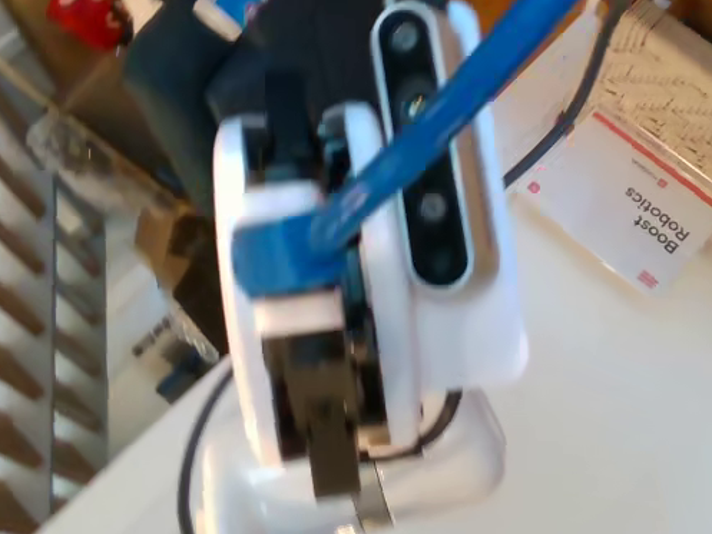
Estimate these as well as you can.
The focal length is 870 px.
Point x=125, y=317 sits 5.14 m from the camera.
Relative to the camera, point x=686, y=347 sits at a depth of 1.52 m.
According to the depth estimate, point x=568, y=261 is 1.57 m from the camera.
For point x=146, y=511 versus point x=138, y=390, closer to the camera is point x=146, y=511.
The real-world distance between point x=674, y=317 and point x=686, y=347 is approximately 0.06 m.
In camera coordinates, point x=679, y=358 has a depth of 1.52 m.
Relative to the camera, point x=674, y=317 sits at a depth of 1.54 m.
